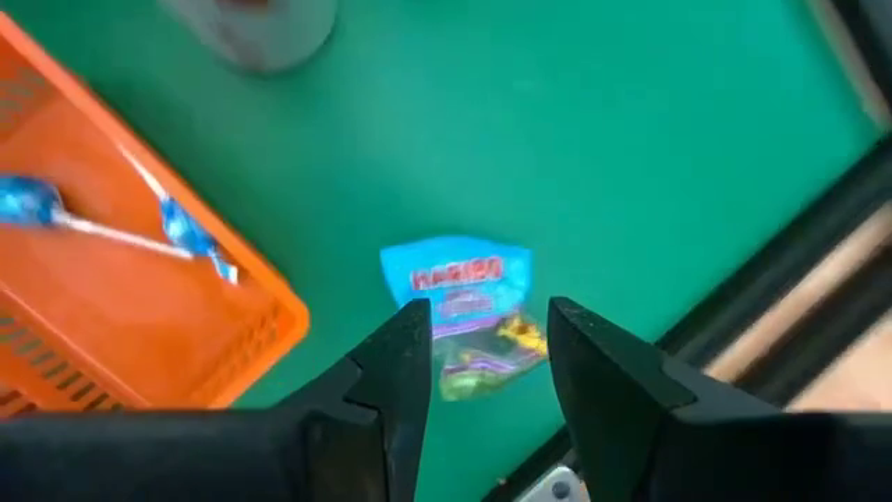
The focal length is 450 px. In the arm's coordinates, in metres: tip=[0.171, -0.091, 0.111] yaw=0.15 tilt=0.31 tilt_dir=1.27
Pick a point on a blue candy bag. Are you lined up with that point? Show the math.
Blue candy bag: at (460, 279)
Going straight down, the gripper lands at: (436, 269)
Error right in the image: about 0.011 m
Error up in the image: about -0.005 m
Image right, in the arm's axes = (cos(yaw), sin(yaw)) = (cos(0.15), sin(0.15)) = (0.989, 0.149)
Image up, in the arm's axes = (-sin(yaw), cos(yaw)) = (-0.149, 0.989)
Move = error right * image right + error up * image up = 0.011 * (0.989, 0.149) + (-0.005) * (-0.149, 0.989) = (0.012, -0.003) m
New position = tip + move = (0.171, -0.091) + (0.012, -0.003) = (0.183, -0.094) m
Length of the move = sqrt(0.012^2 + (-0.003)^2) = 0.012 m
Lined up (within 0.02 m)? 0.012 < 0.02, so yes
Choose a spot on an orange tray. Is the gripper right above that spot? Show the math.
Orange tray: at (96, 279)
Going straight down, the gripper lands at: (436, 269)
Error right in the image: about -0.152 m
Error up in the image: about -0.002 m
Image right, in the arm's axes = (cos(yaw), sin(yaw)) = (cos(0.15), sin(0.15)) = (0.989, 0.149)
Image up, in the arm's axes = (-sin(yaw), cos(yaw)) = (-0.149, 0.989)
Move = error right * image right + error up * image up = -0.152 * (0.989, 0.149) + (-0.002) * (-0.149, 0.989) = (-0.150, -0.025) m
New position = tip + move = (0.171, -0.091) + (-0.150, -0.025) = (0.021, -0.116) m
Length of the move = sqrt((-0.150)^2 + (-0.025)^2) = 0.152 m
Lined up (within 0.02 m)? 0.152 >= 0.02, so no
